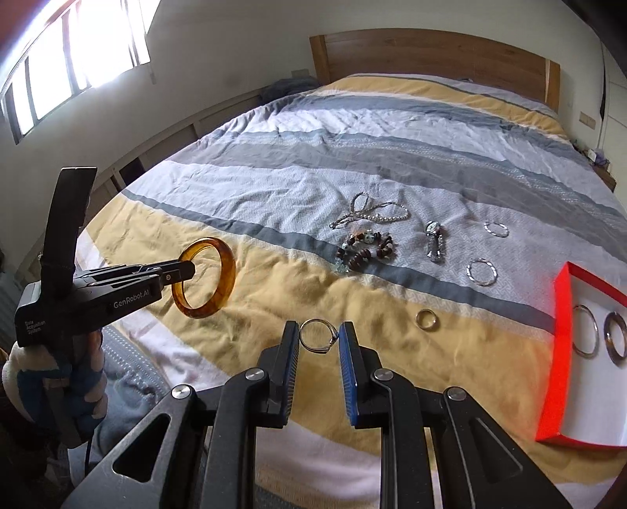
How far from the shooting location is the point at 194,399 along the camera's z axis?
0.063 meters

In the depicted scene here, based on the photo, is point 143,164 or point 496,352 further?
point 143,164

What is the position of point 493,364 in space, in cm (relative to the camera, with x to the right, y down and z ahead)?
(16.0, 9.0, 16.7)

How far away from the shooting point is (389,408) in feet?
0.202

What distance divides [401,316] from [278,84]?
2.102 meters

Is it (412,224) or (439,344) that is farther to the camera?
(412,224)

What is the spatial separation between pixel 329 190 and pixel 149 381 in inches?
14.49

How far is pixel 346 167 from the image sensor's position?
0.436 metres

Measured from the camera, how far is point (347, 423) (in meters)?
0.161

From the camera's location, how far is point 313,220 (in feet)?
1.091

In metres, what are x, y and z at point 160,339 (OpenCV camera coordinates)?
(-0.192, 0.087, 0.236)

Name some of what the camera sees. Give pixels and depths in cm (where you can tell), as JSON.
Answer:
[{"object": "beaded bracelet", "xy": [366, 251]}, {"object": "gold ring", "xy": [427, 319]}, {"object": "red tray", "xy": [564, 313]}, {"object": "thin silver ring", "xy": [316, 341]}, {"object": "low ledge", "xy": [157, 141], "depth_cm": 109.8}, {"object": "pearl necklace", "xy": [376, 213]}]

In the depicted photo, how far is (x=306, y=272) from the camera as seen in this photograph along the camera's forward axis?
0.892ft

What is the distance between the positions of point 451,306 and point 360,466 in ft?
0.569

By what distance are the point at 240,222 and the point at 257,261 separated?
0.102 meters

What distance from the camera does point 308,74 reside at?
156.5 centimetres

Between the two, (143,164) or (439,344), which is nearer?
(439,344)

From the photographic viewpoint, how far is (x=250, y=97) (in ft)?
5.109
